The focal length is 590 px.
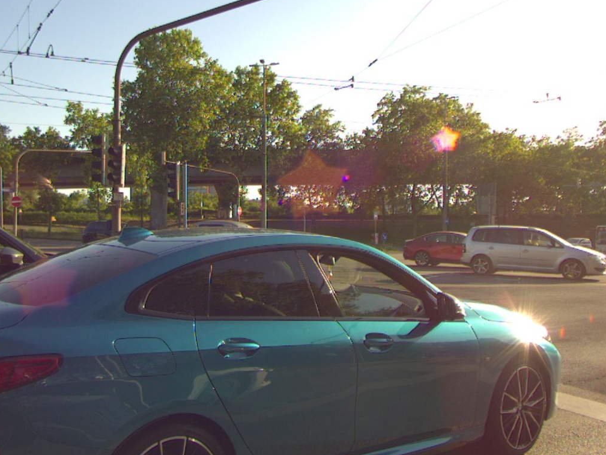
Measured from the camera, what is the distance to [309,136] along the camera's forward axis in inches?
3037

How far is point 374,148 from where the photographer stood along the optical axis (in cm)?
7811

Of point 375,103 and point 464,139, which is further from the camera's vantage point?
point 375,103

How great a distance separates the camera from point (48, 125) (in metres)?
54.1

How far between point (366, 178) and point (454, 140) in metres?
11.0

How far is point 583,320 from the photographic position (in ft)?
33.6

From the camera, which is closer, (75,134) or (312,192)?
(75,134)

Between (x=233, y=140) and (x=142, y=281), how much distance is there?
56.0 metres

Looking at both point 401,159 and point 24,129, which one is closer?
point 24,129

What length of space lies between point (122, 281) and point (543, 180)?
261ft

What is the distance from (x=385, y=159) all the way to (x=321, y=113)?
1309cm

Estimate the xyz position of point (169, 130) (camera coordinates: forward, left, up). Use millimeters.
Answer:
(46573, 10792, 7509)

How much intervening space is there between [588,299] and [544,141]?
228 ft

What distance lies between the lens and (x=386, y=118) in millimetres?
76014

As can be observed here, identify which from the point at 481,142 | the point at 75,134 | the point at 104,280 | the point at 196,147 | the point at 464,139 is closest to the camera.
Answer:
the point at 104,280

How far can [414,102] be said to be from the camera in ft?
233

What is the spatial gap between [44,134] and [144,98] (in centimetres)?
1495

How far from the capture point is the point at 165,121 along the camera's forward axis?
49.3m

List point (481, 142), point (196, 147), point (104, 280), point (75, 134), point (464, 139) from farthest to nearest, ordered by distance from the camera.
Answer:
point (481, 142) > point (464, 139) > point (196, 147) > point (75, 134) > point (104, 280)

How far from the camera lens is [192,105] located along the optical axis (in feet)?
147

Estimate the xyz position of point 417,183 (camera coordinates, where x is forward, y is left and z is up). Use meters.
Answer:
(70.18, -12.62, 4.85)

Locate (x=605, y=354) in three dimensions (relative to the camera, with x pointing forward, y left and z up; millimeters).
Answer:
(7659, -3515, -1438)

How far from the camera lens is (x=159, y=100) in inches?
1788
